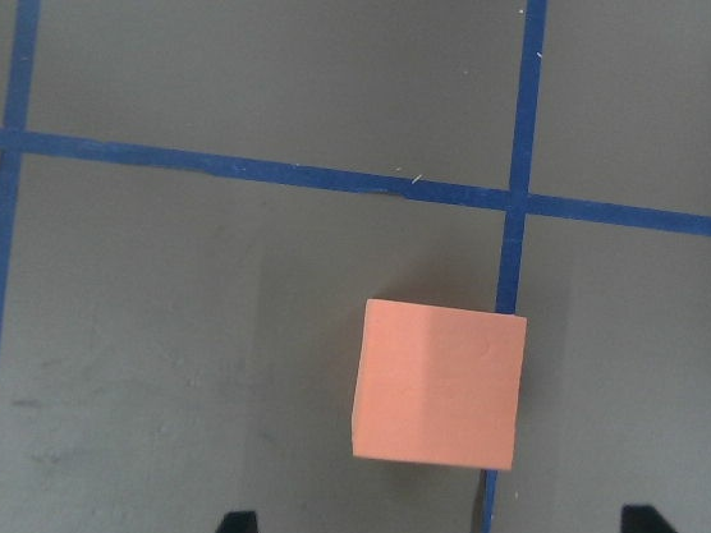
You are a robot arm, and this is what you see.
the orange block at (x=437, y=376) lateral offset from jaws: right by 0.2 in
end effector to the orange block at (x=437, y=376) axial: 2.7 in
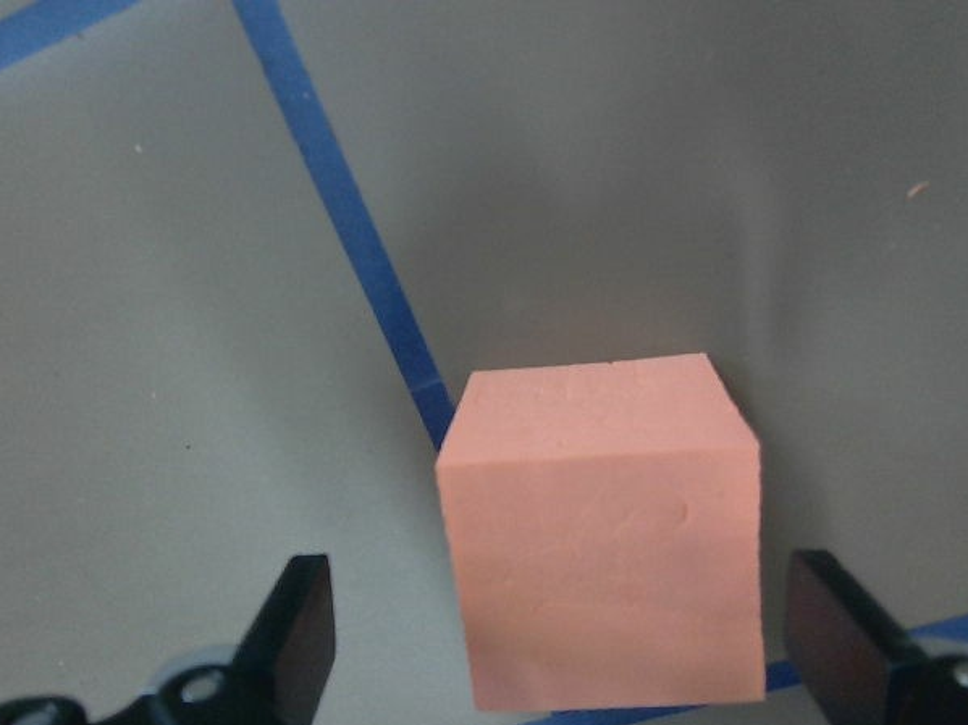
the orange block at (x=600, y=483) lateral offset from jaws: right by 0.3 in
